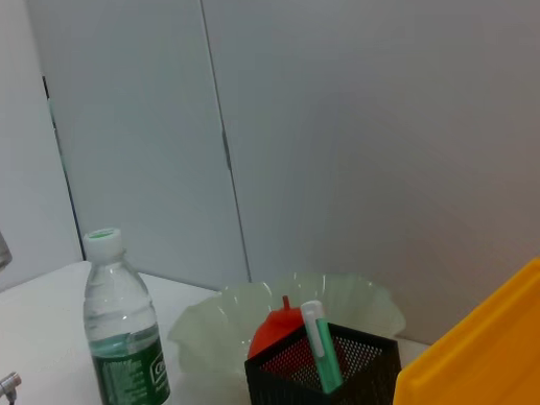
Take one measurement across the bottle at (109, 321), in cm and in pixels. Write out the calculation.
Real size ≈ 5.9 cm
Endpoints: (84, 326), (155, 313)
Apparent size = √((155 - 84)² + (326 - 313)²) = 72 px
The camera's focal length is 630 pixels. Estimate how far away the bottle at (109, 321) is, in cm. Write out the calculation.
Depth = focal length · real size / apparent size = 630 · 5.9 / 72 = 51.6 cm
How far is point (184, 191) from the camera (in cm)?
83.1
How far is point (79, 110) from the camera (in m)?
0.975
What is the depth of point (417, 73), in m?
0.544
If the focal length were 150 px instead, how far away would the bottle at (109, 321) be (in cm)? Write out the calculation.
Depth = focal length · real size / apparent size = 150 · 5.9 / 72 = 12.3 cm
